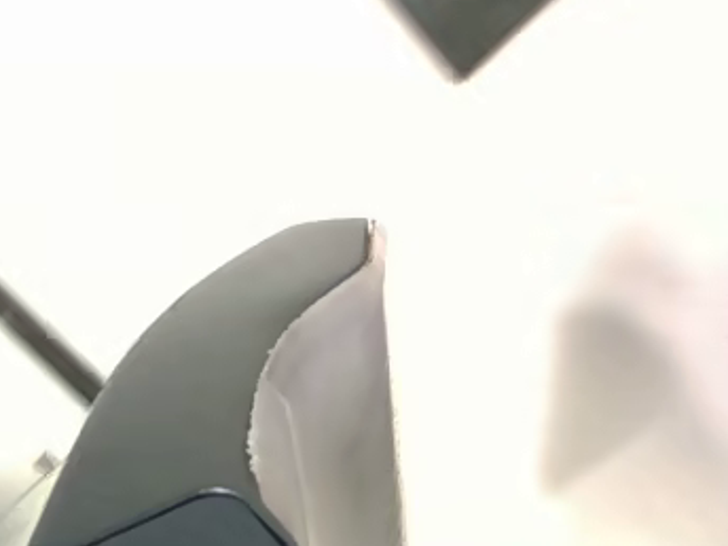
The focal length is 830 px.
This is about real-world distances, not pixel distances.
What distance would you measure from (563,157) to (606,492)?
111mm

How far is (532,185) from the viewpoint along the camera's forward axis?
0.742ft

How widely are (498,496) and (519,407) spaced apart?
0.037m

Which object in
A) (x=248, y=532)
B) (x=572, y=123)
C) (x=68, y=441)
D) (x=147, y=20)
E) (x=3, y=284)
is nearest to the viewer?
(x=248, y=532)

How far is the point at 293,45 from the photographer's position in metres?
0.230

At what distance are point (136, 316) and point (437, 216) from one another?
0.377ft

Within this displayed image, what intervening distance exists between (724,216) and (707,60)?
0.134ft

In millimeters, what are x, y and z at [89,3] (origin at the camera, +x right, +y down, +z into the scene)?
(-79, -78, 242)

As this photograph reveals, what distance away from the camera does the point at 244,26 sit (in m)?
0.231

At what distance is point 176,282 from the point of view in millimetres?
275

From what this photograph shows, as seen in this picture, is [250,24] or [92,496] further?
[250,24]

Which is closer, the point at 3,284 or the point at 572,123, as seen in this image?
the point at 572,123

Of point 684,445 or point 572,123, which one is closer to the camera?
point 572,123

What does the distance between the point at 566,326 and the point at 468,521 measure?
0.084 meters

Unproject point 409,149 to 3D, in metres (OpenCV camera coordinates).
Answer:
(0.013, -0.034, 0.232)

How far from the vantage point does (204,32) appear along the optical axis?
0.236 metres

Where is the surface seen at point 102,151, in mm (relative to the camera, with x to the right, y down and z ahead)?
(-82, -38, 262)

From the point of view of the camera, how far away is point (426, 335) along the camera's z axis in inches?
10.05

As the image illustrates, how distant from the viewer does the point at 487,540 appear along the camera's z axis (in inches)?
11.10

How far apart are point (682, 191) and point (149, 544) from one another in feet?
0.598

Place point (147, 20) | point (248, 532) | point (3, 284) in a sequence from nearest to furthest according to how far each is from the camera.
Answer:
1. point (248, 532)
2. point (147, 20)
3. point (3, 284)

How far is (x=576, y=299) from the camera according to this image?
236mm

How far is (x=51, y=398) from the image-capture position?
315 mm
